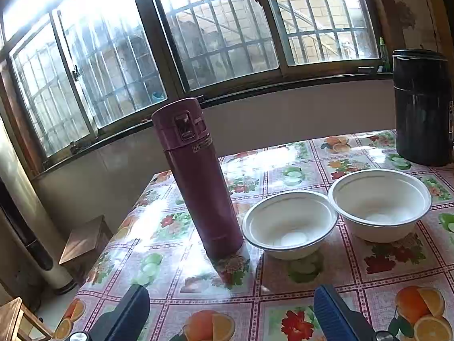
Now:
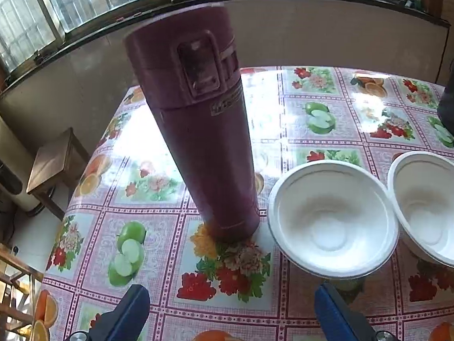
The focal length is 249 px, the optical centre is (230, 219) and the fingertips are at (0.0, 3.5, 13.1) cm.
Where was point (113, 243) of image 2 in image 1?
[137, 266]
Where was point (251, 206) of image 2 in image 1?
[233, 226]
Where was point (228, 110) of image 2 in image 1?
[202, 150]
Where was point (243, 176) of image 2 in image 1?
[223, 201]
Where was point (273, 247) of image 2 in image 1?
[252, 255]
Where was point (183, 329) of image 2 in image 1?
[182, 312]
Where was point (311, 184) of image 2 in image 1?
[277, 210]
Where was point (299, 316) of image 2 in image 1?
[270, 293]
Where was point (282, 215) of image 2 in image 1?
[255, 229]
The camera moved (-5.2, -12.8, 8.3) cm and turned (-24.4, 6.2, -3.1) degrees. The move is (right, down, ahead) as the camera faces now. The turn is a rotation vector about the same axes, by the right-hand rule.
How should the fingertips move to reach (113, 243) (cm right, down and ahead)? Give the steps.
Same point in image 1: (137, 266)
Lens distortion: noticeable, but triangulation still works here
Corrected for the turn = (137, 266) rotated by (24.4, -6.2, 3.1) degrees = (103, 152)
Disparity in y = 152 − 243 = -91 px
Pixels from centre = 152 − 219 = -67 px
Depth = (focal length × move down − pixels from centre × move ahead) / disparity = (249 × (-12.8) − (-67) × 8.3) / (-91) = (-3187.2 − (-556.1)) / (-91) = -2631.1 / (-91) = 28.9 cm
Right of the camera ≈ -14.9 cm
Down from the camera ≈ 3.0 cm
From the fingertips = (right, down, depth) − fingertips = (-14.9, 3.0, 28.9) − (0.0, 3.5, 13.1) = (-14.9, -0.5, 15.8) cm
Would closing now pinch that exact spot? no
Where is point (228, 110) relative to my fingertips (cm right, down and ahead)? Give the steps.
Same point in image 1: (202, 150)
Lens distortion: small
Corrected for the turn = (202, 150) rotated by (24.4, -6.2, 3.1) degrees = (171, 5)
Disparity in y = 5 − 110 = -105 px
Pixels from centre = 5 − 219 = -214 px
Depth = (focal length × move down − pixels from centre × move ahead) / disparity = (249 × (-12.8) − (-214) × 8.3) / (-105) = (-3187.2 − (-1776.2)) / (-105) = -1411 / (-105) = 13.4 cm
Right of the camera ≈ -0.2 cm
Down from the camera ≈ -6.3 cm
From the fingertips = (right, down, depth) − fingertips = (-0.2, -6.3, 13.4) − (0.0, 3.5, 13.1) = (-0.2, -9.8, 0.3) cm
Would closing now pinch that exact spot? no
